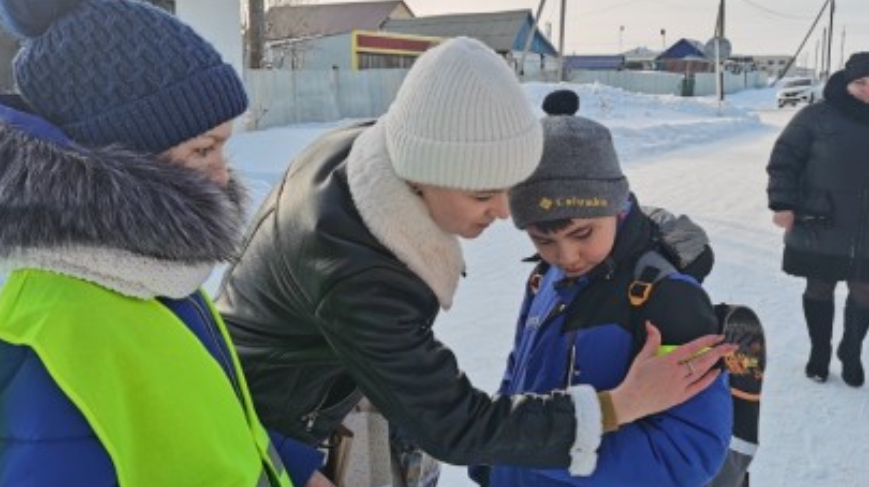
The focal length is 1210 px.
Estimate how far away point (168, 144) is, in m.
1.358
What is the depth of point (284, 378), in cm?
157.0
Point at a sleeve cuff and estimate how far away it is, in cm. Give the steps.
Position in the image: (586, 430)
Edge pixels: (584, 475), (586, 385)
Span in the image = √((586 - 584)² + (475 - 385)²) = 90 px
Actual span ≈ 11.3 cm
Distance from the camera = focal length × actual span / span in the image = 1210 × 11.3 / 90 = 151.9 cm
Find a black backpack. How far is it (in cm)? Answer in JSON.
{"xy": [732, 325], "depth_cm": 166.7}
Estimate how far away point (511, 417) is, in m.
1.495
